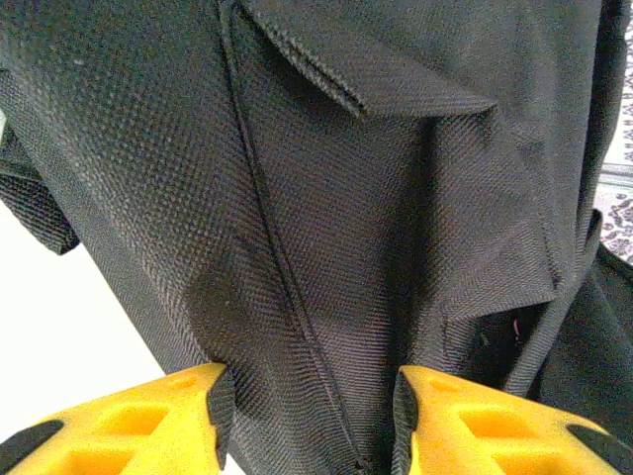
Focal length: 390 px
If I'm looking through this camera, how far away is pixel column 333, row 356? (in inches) 3.8
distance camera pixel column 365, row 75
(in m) 0.082
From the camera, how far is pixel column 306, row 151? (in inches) 3.4
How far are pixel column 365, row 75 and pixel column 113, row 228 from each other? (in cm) 6.2
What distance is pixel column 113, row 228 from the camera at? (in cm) 8.2
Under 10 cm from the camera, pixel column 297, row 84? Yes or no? Yes
